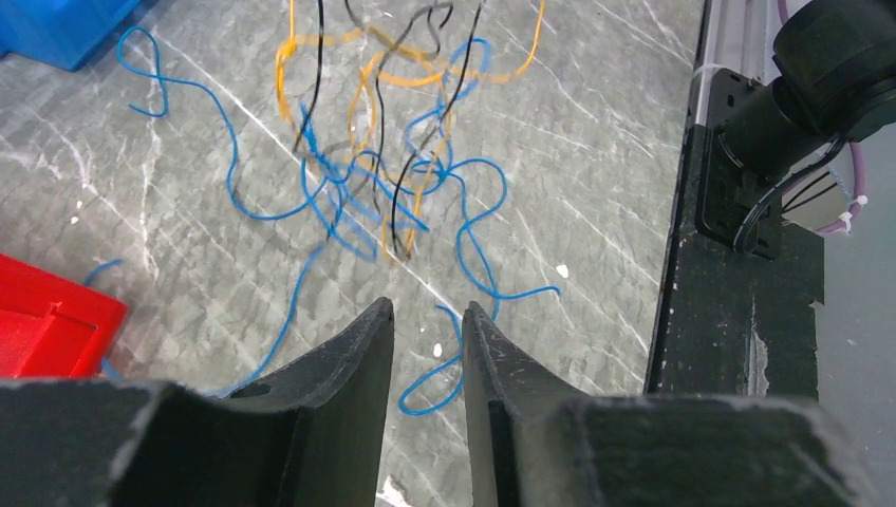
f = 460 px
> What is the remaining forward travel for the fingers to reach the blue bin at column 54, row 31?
18.5 cm.
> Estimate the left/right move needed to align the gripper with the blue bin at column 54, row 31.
Left 22.5 cm.
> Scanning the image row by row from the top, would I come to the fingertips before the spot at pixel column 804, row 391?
Yes.
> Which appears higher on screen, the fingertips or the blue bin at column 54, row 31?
The blue bin at column 54, row 31.
